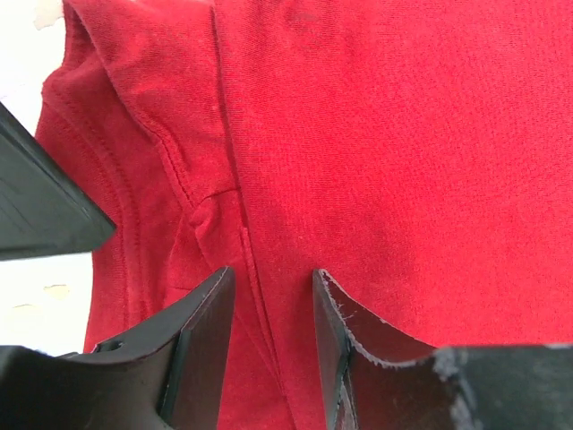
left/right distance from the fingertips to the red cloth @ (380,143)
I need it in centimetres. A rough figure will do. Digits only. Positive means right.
+5
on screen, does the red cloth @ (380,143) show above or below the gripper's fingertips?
above
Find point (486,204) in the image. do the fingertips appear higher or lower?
lower
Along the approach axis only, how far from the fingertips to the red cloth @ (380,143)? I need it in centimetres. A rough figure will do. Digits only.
4
